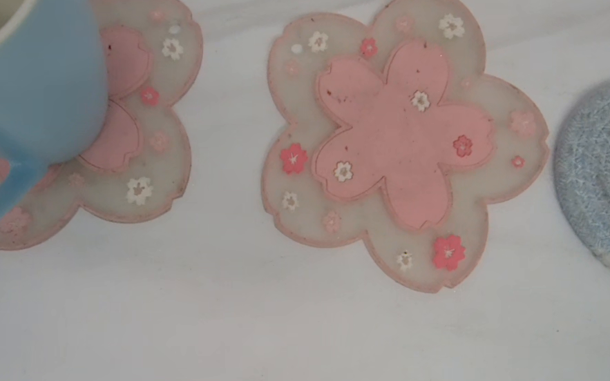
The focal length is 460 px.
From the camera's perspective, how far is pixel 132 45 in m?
0.25

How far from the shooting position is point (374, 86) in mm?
265

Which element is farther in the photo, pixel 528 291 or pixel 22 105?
pixel 528 291

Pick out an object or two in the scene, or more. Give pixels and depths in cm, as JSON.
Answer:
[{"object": "pink flower coaster", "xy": [155, 177], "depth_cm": 23.6}, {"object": "light blue mug", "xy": [60, 88], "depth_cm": 17.4}]

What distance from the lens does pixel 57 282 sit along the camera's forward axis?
0.21 m

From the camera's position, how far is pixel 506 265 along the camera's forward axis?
0.25 meters

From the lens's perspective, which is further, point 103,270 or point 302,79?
point 302,79

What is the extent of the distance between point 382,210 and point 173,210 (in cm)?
10.8

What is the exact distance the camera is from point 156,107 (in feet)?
0.81

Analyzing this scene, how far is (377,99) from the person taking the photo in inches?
10.36

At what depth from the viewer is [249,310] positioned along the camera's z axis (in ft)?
0.73

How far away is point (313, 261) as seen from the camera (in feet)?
0.77

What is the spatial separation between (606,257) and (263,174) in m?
0.18

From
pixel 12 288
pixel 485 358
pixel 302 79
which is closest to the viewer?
pixel 12 288

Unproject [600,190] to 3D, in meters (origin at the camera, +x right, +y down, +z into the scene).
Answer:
(0.152, 0.003, 0.262)

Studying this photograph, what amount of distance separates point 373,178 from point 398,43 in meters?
0.07

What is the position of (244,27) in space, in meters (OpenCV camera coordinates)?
(-0.034, -0.080, 0.265)
